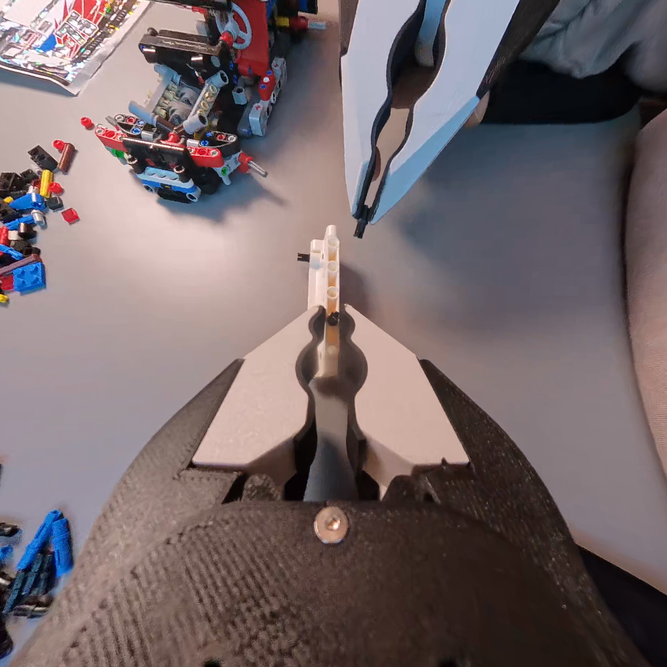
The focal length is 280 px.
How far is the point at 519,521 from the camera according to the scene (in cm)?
5.4

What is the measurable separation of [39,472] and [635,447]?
325mm

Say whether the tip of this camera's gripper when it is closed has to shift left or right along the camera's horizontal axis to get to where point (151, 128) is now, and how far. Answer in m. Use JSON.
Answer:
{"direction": "left", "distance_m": 0.127}

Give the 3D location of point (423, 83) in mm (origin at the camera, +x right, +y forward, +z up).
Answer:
(55, 170, 152)

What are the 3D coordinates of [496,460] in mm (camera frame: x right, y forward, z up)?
(38, 65, -30)

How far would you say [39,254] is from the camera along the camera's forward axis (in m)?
0.189

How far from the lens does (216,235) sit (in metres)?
0.196

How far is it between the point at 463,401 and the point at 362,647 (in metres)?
0.059

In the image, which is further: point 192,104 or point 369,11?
point 192,104

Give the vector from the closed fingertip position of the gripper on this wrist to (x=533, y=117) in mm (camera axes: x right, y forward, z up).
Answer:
(160, 72, 159)

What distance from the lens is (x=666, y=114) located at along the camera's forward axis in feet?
0.628

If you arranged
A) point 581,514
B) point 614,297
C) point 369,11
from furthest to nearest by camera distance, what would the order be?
point 614,297, point 581,514, point 369,11

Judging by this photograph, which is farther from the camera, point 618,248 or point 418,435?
point 618,248

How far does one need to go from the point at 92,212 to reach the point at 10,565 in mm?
210

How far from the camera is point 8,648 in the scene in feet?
0.411

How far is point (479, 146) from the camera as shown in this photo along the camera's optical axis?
222 mm

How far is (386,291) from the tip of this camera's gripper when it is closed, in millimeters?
49

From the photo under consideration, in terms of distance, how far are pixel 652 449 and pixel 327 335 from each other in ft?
0.631

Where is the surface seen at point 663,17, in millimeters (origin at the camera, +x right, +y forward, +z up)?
(215, 183, 206)

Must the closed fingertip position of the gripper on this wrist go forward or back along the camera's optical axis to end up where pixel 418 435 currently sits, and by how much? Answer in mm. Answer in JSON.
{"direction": "back", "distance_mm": 82}

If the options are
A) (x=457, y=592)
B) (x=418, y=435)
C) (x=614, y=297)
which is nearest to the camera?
(x=457, y=592)

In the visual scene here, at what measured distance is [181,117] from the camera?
18.5 centimetres

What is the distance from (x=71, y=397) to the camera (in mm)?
161

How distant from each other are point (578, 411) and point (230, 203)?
0.262 metres

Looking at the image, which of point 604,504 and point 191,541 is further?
point 604,504

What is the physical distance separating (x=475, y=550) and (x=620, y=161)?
314mm

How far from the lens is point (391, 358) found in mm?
96
